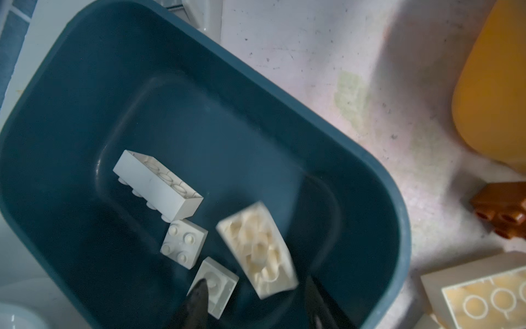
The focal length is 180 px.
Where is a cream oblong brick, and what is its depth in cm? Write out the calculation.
Position in the image: (255, 250)
Edges: (239, 264), (283, 241)
Apparent size = sqrt((283 - 239)^2 + (264 - 241)^2) = 50 px
Actual size ≈ 3.4 cm
Depth = focal length * actual size / apparent size = 180 * 3.4 / 50 = 12.2 cm
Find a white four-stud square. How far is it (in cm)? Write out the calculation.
Position in the image: (185, 247)
Edges: (166, 235), (201, 250)
Apparent size = sqrt((201 - 166)^2 + (250 - 235)^2) = 38 px
Actual size ≈ 3.3 cm
Depth = focal length * actual size / apparent size = 180 * 3.3 / 38 = 15.6 cm
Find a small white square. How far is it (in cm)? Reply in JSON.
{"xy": [219, 280], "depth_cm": 14.3}
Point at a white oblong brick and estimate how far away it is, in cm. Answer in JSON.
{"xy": [157, 185], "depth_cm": 14.5}
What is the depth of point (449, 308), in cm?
12.0
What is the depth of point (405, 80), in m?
0.150
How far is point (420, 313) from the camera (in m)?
0.139
